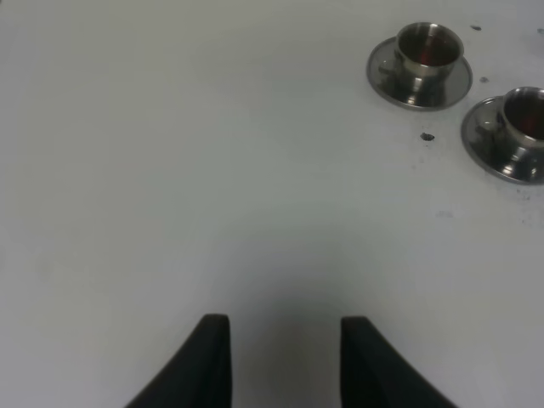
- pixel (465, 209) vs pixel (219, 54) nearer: Pixel (465, 209)
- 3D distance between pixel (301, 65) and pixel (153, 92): 0.144 m
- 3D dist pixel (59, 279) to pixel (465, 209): 0.324 m
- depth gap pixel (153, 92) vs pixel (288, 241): 0.073 m
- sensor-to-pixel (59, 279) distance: 0.381 m
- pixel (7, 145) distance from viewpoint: 0.440 m
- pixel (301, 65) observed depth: 0.506 m
